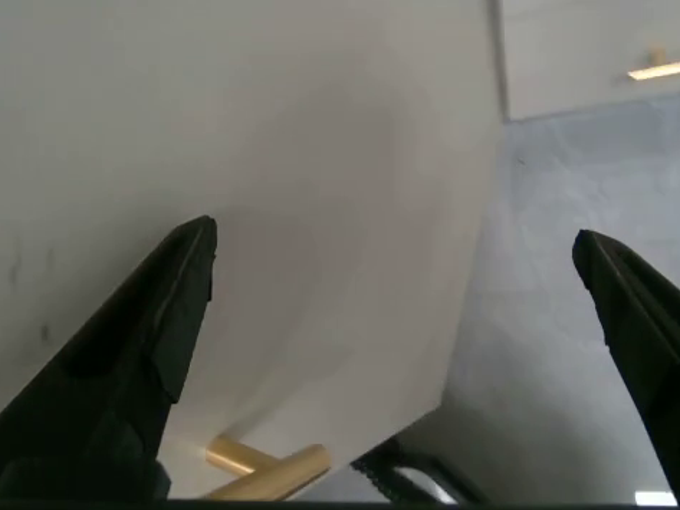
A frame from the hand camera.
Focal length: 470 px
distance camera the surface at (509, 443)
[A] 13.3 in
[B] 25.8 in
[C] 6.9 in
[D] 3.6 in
[B]
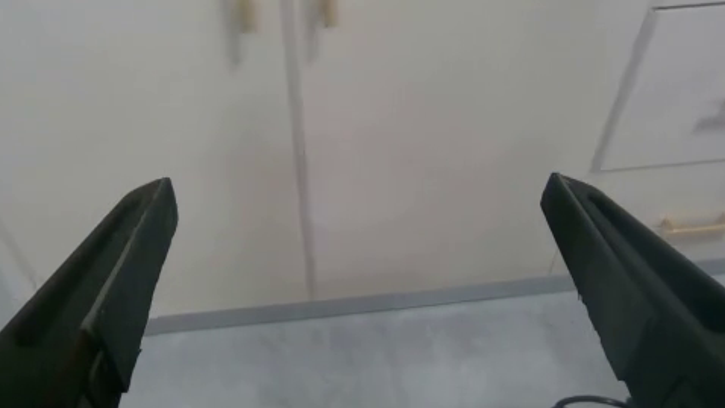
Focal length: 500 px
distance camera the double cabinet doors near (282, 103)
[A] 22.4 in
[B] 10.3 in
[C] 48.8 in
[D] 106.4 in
[A]
